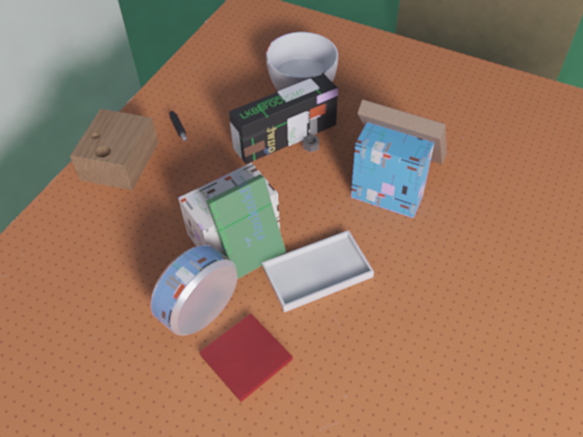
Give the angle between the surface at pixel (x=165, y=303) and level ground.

56 deg

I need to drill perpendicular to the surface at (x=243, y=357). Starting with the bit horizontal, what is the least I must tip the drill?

90 deg

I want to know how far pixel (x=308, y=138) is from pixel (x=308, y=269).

18.9 centimetres

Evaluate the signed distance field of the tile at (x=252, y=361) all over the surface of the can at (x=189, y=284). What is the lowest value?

1.8 centimetres

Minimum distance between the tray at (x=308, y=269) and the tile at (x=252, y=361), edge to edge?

2.8 centimetres

